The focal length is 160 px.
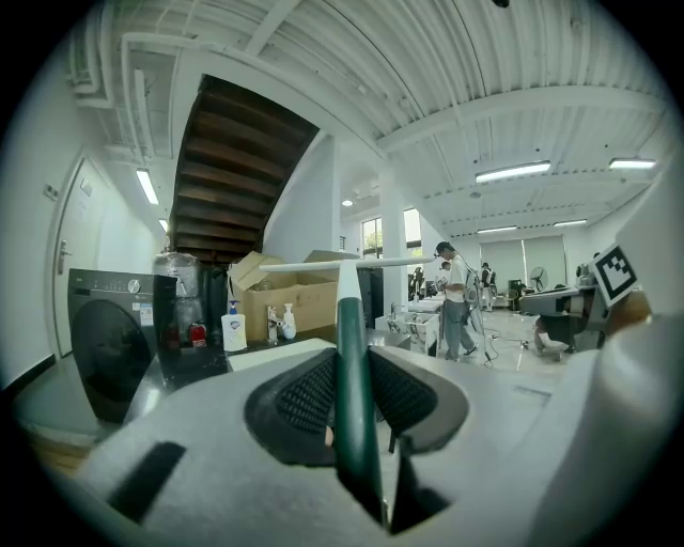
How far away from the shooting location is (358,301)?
13.2 centimetres

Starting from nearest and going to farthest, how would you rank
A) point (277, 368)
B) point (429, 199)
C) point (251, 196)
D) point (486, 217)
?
point (277, 368), point (251, 196), point (429, 199), point (486, 217)

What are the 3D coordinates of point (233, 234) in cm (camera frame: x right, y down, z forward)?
(-165.1, -53.3, 203.9)

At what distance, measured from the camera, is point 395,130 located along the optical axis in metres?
1.512

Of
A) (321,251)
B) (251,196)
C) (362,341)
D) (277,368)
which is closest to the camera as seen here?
(277,368)

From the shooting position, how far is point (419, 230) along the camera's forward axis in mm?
5716

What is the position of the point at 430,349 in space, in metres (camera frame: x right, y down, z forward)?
(0.670, 0.638, 1.139)

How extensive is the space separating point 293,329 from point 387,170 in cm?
219.3

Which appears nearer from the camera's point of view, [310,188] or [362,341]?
[362,341]

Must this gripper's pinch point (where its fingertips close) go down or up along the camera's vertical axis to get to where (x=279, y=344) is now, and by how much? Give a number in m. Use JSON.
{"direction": "down", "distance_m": 0.276}

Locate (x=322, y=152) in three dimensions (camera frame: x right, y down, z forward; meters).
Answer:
(-0.275, -1.327, 1.549)

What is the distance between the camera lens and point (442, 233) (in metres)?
4.650

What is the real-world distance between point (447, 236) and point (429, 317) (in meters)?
4.781

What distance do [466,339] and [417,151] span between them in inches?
106.36

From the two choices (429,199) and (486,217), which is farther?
(486,217)

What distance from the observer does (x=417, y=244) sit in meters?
5.775

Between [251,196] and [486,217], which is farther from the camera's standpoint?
[486,217]

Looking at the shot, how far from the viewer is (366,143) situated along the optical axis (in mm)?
1498

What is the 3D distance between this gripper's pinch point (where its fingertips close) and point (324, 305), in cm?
86.6

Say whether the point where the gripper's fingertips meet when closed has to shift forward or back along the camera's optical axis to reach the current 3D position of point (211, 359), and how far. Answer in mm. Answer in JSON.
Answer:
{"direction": "forward", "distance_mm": 318}

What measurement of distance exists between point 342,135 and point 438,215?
11.488 ft

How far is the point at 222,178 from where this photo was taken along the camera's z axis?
138.4 cm

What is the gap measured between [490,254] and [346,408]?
253.40 inches

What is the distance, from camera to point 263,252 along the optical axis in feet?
8.268

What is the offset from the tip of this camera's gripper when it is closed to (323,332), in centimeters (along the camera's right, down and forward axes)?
(-13.7, 28.8, 73.9)

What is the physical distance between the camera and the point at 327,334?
820 millimetres

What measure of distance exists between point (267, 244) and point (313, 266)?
2.558 meters
